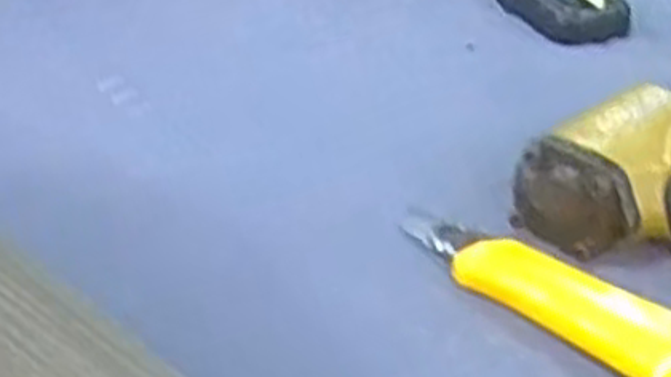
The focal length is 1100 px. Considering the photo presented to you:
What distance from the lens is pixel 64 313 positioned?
31.8 centimetres

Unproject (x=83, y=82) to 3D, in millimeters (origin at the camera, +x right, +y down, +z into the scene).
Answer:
(-126, -53, 561)

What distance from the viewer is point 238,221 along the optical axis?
477 millimetres

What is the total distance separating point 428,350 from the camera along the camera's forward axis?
0.402 m

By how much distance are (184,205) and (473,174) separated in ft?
0.427

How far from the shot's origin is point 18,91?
1.813ft

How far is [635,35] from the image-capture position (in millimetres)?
625

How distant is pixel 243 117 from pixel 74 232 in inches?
4.46

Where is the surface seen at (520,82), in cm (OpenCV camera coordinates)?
(9.7, -5.6, 58.0)

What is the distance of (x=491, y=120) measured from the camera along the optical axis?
54.6 centimetres

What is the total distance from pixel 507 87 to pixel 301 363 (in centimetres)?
23.3

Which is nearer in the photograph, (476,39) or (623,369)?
(623,369)

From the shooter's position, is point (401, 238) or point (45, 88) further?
point (45, 88)

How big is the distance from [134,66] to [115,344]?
29.1 cm

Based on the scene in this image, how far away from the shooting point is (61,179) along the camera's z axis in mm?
502

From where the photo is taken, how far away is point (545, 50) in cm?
60.9

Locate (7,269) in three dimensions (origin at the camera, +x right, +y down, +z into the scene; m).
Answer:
(-0.097, 0.024, 0.328)

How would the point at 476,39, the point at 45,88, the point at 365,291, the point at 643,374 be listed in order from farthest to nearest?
the point at 476,39, the point at 45,88, the point at 365,291, the point at 643,374

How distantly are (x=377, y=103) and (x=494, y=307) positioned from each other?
16.7 cm

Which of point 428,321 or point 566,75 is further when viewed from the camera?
point 566,75

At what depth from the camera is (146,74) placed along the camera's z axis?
0.570 meters

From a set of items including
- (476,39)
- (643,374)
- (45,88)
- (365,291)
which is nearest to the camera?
(643,374)

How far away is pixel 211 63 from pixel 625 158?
0.233 meters
